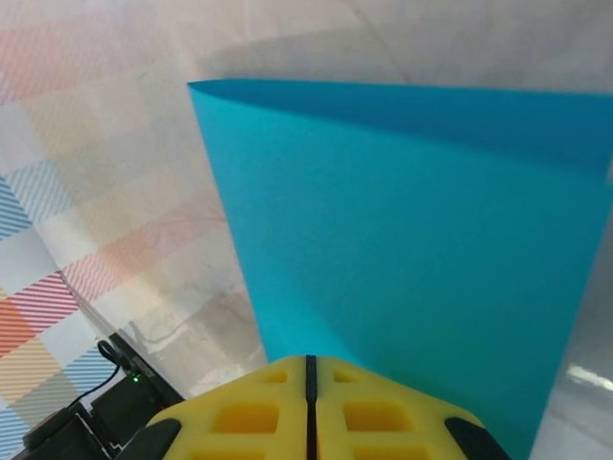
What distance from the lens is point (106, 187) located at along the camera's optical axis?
0.715 feet

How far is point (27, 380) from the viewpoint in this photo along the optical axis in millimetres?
651

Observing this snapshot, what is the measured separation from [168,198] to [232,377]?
12.5 cm

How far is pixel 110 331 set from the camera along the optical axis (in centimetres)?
54.9

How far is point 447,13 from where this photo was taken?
5.7cm

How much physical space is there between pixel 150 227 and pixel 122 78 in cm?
8.2

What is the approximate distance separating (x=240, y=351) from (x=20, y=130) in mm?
254

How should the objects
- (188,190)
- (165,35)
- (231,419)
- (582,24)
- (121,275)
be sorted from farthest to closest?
1. (121,275)
2. (188,190)
3. (165,35)
4. (231,419)
5. (582,24)

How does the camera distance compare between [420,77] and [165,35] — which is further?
[165,35]

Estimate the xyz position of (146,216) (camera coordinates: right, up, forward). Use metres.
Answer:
(-0.081, 0.007, 0.196)

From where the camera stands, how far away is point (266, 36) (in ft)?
0.27

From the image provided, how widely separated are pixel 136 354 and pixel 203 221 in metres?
0.40

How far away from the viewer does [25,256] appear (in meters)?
0.61

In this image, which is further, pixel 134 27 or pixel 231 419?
pixel 134 27

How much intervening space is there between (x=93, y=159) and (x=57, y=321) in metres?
0.59

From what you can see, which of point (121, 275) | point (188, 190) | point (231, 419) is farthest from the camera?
point (121, 275)

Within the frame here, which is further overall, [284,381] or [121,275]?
[121,275]

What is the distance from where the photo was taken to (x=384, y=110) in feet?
0.22

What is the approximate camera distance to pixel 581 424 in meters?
0.08

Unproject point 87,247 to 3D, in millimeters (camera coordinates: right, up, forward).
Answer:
(-199, -16, 352)

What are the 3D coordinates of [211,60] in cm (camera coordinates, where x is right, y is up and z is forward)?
(-2.4, 4.4, 10.0)

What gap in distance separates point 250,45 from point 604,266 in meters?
0.08

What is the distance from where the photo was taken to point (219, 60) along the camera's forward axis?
0.321ft
